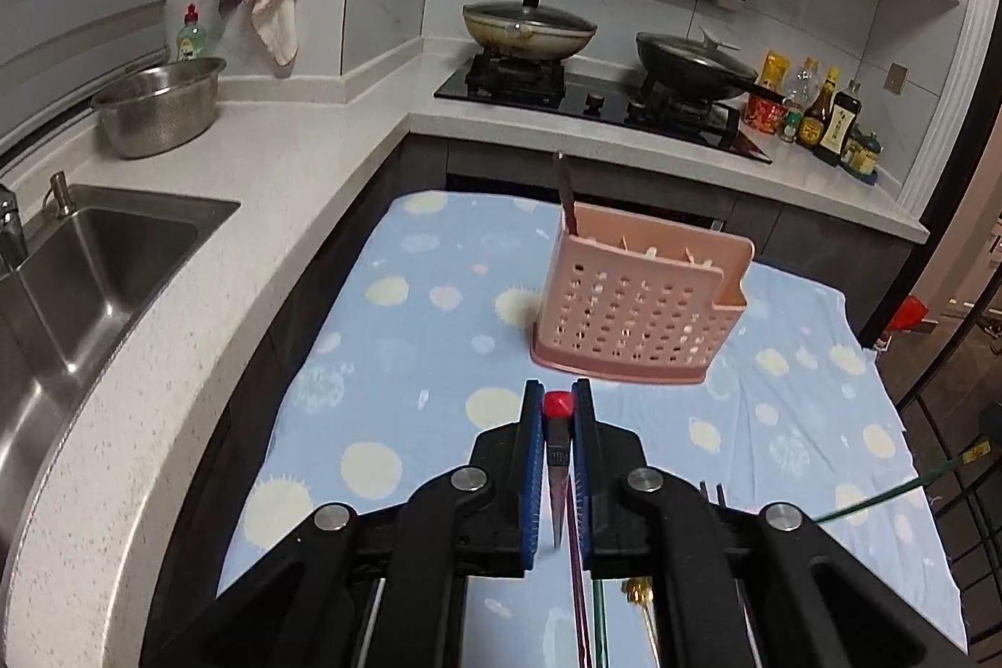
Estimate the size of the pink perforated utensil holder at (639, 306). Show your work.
Real span ≈ 16.0 cm
Edge pixels: (626, 381), (661, 220)
Span in the image = √((661 − 626)² + (381 − 220)²) = 165 px
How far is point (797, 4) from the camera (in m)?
1.104
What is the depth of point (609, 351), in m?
0.411
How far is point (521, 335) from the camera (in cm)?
45.2
